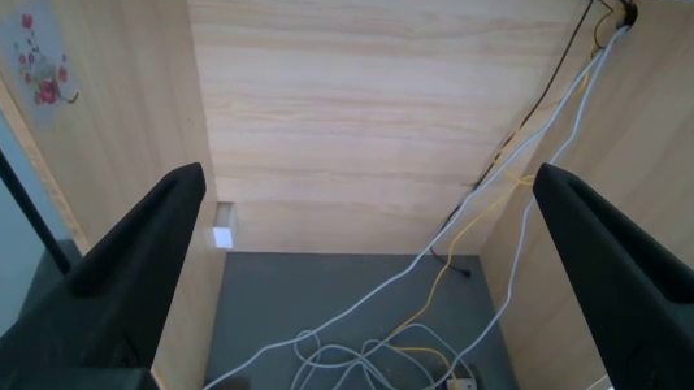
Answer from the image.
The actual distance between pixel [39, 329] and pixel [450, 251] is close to 117.2 cm.
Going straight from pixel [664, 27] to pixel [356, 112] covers 49.9 cm.
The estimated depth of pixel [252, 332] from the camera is 100.5 cm.
